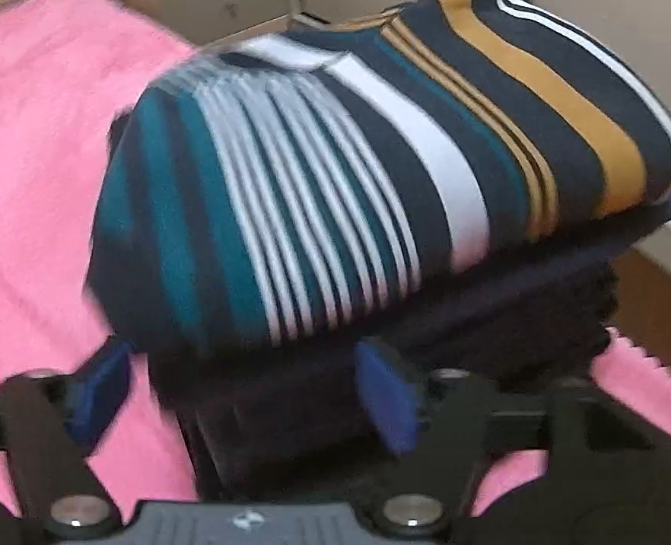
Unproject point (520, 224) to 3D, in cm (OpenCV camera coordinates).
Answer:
(7.7, -1.8, 22.5)

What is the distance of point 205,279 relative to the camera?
198mm

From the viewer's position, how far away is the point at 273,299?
20.1cm

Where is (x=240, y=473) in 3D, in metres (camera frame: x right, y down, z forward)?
(-0.050, 0.114, 0.301)

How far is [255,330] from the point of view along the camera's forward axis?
205 mm

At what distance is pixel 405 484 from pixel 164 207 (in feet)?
0.542

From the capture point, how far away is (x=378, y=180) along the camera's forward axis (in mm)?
213

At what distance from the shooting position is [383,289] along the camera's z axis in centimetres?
21.1

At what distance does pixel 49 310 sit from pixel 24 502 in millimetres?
524

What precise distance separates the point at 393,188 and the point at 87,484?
0.167 m

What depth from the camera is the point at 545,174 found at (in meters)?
0.226

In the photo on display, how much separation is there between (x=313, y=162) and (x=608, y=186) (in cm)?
13.6

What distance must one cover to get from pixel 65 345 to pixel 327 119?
39.0 centimetres

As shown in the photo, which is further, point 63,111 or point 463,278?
point 63,111

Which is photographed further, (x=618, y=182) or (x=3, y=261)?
(x=3, y=261)

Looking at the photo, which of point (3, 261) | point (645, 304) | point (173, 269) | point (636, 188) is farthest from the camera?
point (645, 304)

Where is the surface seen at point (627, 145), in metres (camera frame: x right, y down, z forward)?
(0.142, -0.056, 0.242)

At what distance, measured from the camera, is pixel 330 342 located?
24.0cm

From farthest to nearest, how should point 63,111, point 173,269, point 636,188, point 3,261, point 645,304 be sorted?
point 645,304, point 63,111, point 3,261, point 636,188, point 173,269

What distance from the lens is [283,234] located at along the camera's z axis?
204 mm

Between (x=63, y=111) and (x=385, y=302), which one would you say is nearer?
(x=385, y=302)

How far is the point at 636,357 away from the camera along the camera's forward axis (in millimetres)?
409
